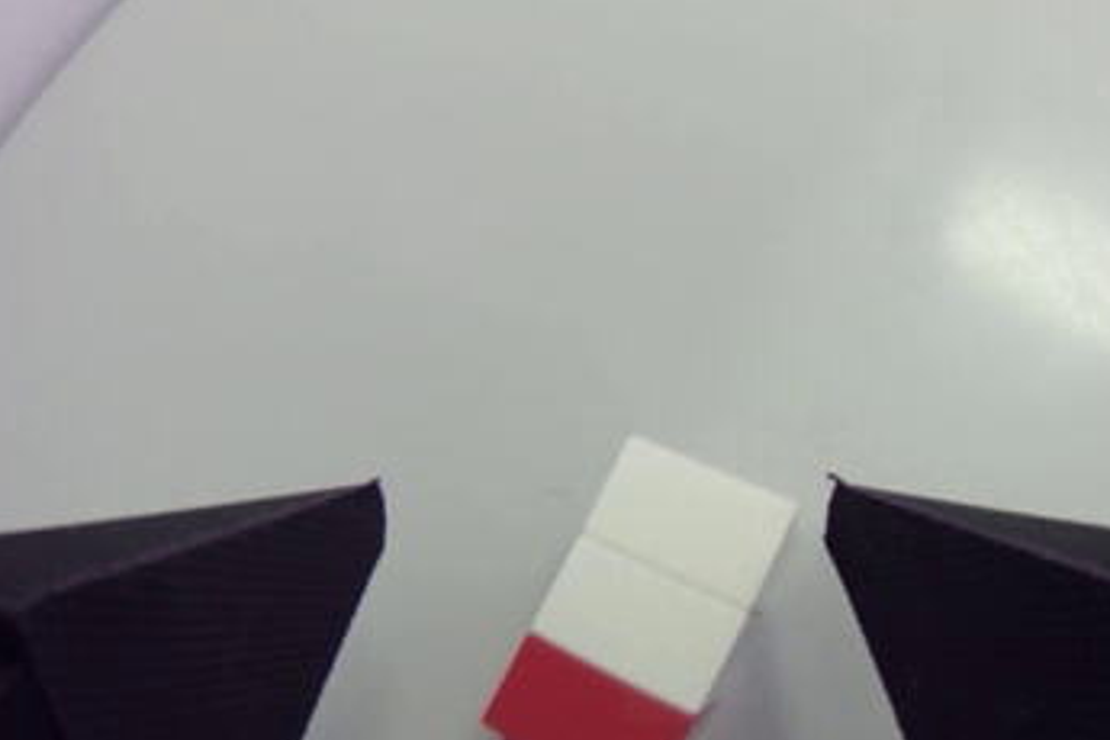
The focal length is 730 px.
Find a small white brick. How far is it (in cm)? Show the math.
Pixel: (686, 516)
Opposite edges: (667, 570), (713, 471)
Size in pixels = sqrt((713 - 667)^2 + (570 - 471)^2) = 109 px
Actual size ≈ 1.8 cm
Depth = focal length * actual size / size in pixels = 730 * 1.8 / 109 = 12.1 cm
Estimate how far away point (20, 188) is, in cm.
28.8
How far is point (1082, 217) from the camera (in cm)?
14.6
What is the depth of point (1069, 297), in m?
0.139
